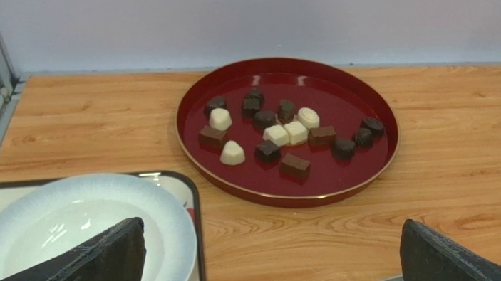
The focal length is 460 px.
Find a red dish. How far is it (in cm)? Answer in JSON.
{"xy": [311, 83], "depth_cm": 72.7}
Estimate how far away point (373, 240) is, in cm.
52.2
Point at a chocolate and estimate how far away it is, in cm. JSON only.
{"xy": [294, 165], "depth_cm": 57.3}
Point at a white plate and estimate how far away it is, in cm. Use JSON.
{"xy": [73, 208], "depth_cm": 48.7}
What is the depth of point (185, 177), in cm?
55.1
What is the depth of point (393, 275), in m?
0.491
